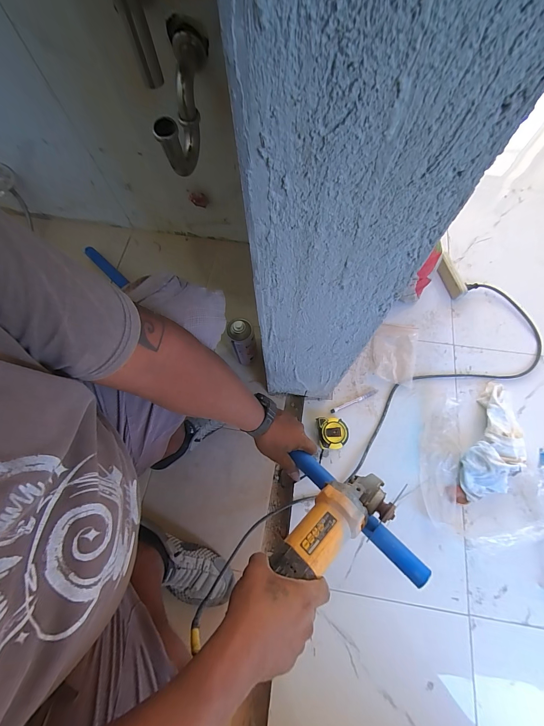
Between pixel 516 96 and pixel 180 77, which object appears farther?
pixel 180 77

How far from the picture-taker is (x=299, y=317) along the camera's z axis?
0.39 metres

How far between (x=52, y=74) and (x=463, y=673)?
1427 mm

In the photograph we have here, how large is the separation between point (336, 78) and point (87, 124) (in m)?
0.82

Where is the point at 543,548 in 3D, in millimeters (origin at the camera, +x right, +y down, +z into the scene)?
(576, 392, 634)

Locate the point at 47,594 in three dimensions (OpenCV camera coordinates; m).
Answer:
(-0.173, 0.178, 0.230)

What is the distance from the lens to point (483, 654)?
0.59 meters

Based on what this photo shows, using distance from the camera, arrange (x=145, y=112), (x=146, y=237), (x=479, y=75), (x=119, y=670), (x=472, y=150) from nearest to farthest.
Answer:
(x=479, y=75), (x=472, y=150), (x=119, y=670), (x=145, y=112), (x=146, y=237)

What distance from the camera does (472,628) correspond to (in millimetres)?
600

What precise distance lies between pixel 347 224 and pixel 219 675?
39.4cm

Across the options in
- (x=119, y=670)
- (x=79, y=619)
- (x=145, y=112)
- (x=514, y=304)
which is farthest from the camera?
(x=514, y=304)

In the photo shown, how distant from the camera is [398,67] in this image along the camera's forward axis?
14.1 centimetres

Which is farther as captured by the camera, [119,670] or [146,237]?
[146,237]

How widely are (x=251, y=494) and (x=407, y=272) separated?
0.63 m

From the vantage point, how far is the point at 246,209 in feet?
0.77

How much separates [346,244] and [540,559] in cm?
81.4

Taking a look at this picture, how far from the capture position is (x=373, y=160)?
183 millimetres

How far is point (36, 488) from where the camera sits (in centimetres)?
21.3

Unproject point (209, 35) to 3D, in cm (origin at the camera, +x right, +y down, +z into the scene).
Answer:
(-10.3, -53.8, 49.2)

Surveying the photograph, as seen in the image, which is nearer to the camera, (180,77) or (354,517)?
(354,517)

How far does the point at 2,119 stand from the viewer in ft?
2.35

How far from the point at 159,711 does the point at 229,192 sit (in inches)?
36.70

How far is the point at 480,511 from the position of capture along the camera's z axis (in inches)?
26.35
